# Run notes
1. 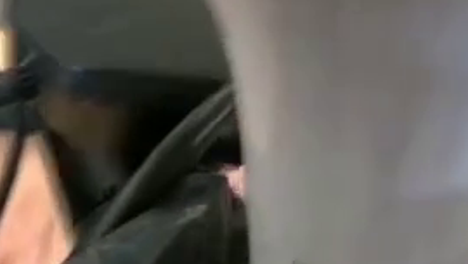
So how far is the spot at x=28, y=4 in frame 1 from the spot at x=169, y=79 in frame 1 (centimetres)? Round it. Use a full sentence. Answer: As the crow flies, the spot at x=28, y=4 in frame 1 to the spot at x=169, y=79 in frame 1 is 4 cm.
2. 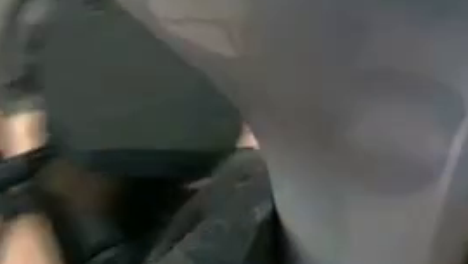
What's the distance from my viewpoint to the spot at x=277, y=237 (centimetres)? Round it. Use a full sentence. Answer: Relative to the camera, the spot at x=277, y=237 sits at a depth of 9 cm.
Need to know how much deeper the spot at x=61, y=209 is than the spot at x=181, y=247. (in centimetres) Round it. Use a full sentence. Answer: In this image, the spot at x=61, y=209 is behind the spot at x=181, y=247 by roughly 12 cm.
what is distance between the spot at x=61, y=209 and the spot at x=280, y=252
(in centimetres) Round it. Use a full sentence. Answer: The vector from the spot at x=61, y=209 to the spot at x=280, y=252 has a length of 13 cm.
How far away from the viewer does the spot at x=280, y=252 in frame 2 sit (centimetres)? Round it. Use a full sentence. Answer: The camera's distance to the spot at x=280, y=252 in frame 2 comes out to 9 cm.
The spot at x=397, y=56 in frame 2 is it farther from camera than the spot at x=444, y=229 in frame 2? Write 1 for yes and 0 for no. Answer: 0
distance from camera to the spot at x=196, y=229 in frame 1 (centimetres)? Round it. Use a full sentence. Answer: The camera is separated from the spot at x=196, y=229 in frame 1 by 9 cm.
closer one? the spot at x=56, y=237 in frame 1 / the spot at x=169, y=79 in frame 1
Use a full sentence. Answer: Of the two, the spot at x=56, y=237 in frame 1 and the spot at x=169, y=79 in frame 1, the one nearest the camera is the spot at x=169, y=79 in frame 1.
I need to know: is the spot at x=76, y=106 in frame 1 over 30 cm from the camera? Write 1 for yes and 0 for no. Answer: 0
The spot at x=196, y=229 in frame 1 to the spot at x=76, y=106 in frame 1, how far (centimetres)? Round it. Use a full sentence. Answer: The straight-line distance between the spot at x=196, y=229 in frame 1 and the spot at x=76, y=106 in frame 1 is 7 cm.
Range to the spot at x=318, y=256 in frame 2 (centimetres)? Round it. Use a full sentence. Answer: The camera's distance to the spot at x=318, y=256 in frame 2 comes out to 8 cm.
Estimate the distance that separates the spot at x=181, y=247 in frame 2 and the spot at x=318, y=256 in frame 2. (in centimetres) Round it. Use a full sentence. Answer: The Euclidean distance from the spot at x=181, y=247 in frame 2 to the spot at x=318, y=256 in frame 2 measures 2 cm.
